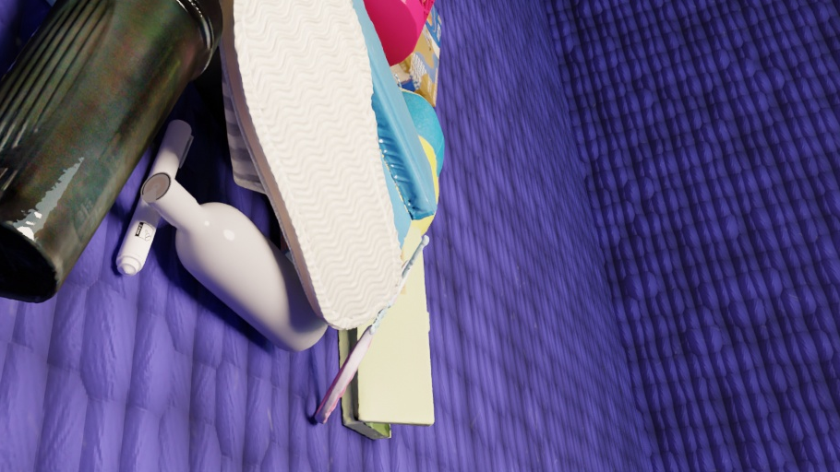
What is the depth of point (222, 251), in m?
0.544
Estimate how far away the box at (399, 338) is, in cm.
77.1
